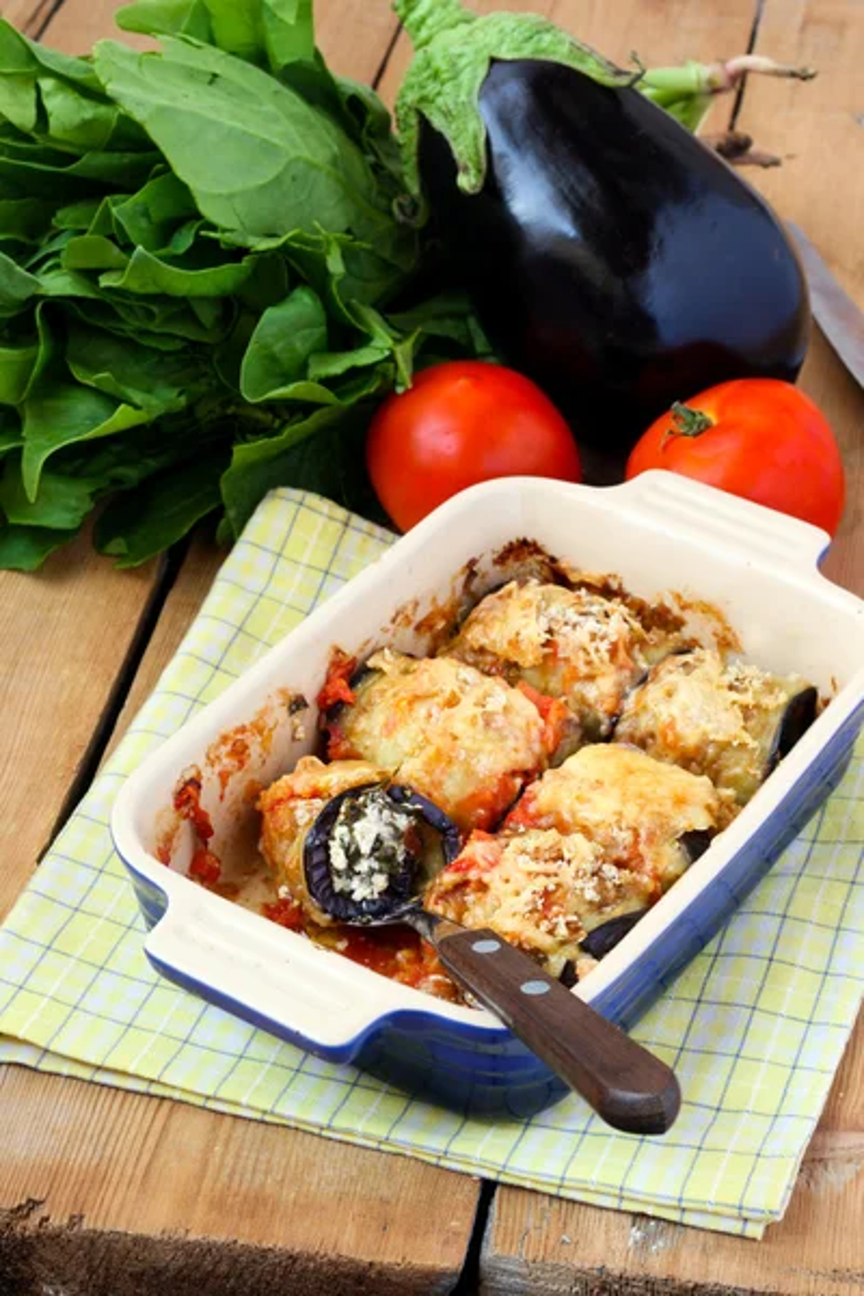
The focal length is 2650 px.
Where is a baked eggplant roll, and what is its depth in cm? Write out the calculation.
Pixel: (582, 854)
Edge pixels: (456, 921), (709, 783)
Span in the image = √((709 − 456)² + (921 − 783)²) = 288 px
Real span ≈ 9.4 cm
Depth = focal length × real span ÷ span in the image = 2650 × 9.4 ÷ 288 = 86.5 cm
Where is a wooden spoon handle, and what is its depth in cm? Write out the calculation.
Pixel: (562, 1031)
Edge pixels: (437, 925), (672, 1122)
Span in the image = √((672 − 437)² + (1122 − 925)²) = 307 px
Real span ≈ 8.8 cm
Depth = focal length × real span ÷ span in the image = 2650 × 8.8 ÷ 307 = 76.0 cm
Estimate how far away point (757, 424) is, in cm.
103.5
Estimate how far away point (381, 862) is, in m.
0.88
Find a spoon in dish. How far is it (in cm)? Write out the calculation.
Pixel: (493, 970)
Edge pixels: (325, 806), (670, 1126)
Span in the image = √((670 − 325)² + (1126 − 806)²) = 471 px
Real span ≈ 14.4 cm
Depth = focal length × real span ÷ span in the image = 2650 × 14.4 ÷ 471 = 81.0 cm
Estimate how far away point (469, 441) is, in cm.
106.6
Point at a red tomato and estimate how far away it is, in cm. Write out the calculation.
Pixel: (752, 448)
Edge pixels: (653, 424), (843, 474)
Span in the image = √((843 − 653)² + (474 − 424)²) = 196 px
Real span ≈ 7.7 cm
Depth = focal length × real span ÷ span in the image = 2650 × 7.7 ÷ 196 = 104.1 cm
